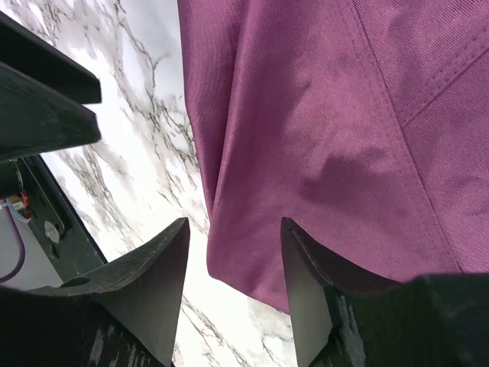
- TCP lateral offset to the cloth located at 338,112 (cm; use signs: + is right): 5.1
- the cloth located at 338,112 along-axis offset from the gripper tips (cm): 3.9
